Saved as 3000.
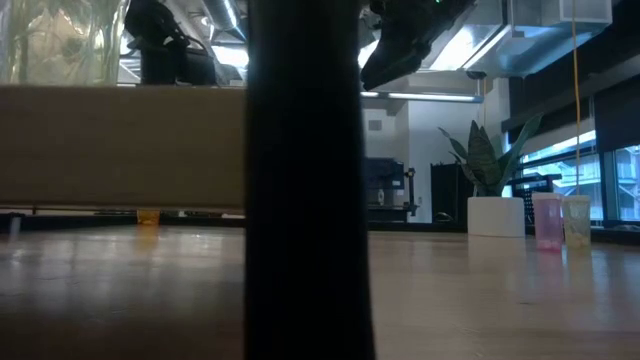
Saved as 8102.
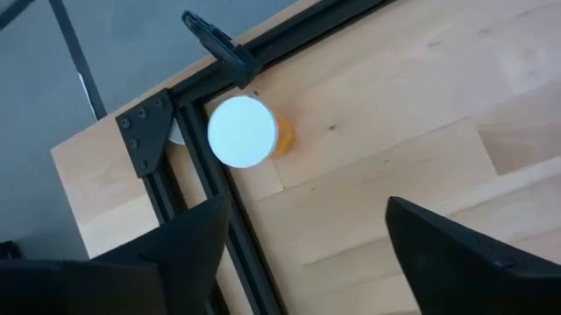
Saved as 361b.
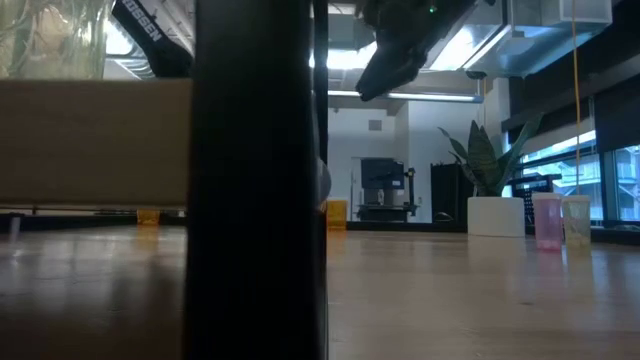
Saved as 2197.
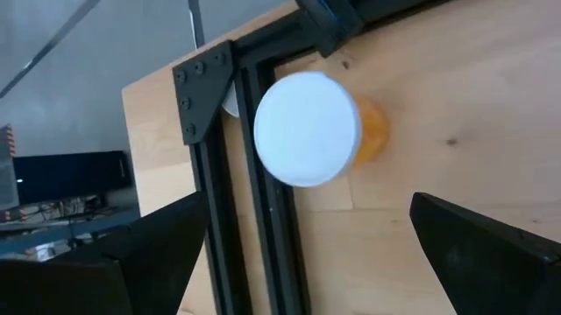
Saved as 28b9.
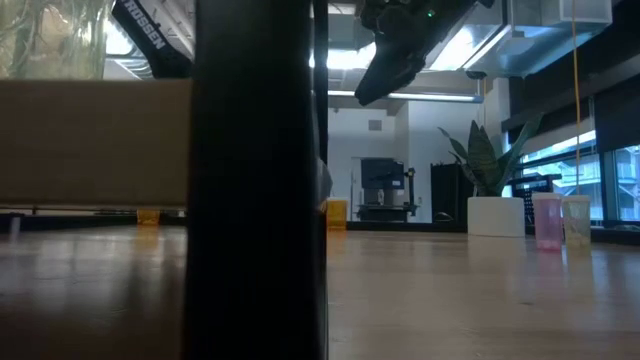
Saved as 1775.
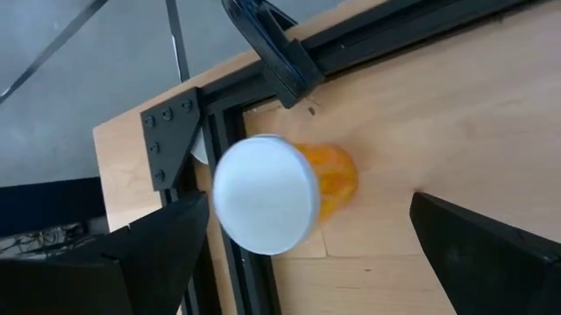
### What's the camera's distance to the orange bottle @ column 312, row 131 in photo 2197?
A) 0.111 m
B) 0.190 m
A) 0.111 m

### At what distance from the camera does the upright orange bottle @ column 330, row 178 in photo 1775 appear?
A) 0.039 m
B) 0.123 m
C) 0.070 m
B) 0.123 m

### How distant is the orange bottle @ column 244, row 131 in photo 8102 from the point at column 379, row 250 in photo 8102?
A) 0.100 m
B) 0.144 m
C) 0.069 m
B) 0.144 m

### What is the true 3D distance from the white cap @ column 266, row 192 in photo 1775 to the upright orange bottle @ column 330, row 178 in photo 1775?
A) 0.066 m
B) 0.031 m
B) 0.031 m

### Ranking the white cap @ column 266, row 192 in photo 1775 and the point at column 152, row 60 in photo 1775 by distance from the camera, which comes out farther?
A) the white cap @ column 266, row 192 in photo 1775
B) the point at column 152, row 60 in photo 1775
B) the point at column 152, row 60 in photo 1775

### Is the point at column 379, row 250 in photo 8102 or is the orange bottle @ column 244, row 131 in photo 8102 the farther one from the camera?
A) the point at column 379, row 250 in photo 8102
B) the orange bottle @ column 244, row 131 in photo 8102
A) the point at column 379, row 250 in photo 8102

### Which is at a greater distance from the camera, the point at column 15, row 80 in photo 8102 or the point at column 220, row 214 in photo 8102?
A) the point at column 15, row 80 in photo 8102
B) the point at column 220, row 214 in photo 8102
A) the point at column 15, row 80 in photo 8102

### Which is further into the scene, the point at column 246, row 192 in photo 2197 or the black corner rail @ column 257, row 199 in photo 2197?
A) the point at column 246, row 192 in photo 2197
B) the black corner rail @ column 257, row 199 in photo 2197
A) the point at column 246, row 192 in photo 2197

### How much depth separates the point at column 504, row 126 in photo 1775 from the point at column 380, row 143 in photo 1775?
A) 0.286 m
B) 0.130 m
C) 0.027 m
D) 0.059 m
C) 0.027 m

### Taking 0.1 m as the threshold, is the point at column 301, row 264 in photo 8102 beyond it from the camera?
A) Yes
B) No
A) Yes

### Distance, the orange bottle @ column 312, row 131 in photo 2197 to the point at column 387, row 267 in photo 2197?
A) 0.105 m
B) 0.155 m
A) 0.105 m

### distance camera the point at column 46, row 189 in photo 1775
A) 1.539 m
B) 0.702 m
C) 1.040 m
A) 1.539 m

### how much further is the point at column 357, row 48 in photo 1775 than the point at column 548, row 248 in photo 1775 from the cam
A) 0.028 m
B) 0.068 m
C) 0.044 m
B) 0.068 m

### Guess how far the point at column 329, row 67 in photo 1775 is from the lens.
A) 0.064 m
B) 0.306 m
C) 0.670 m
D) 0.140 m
D) 0.140 m

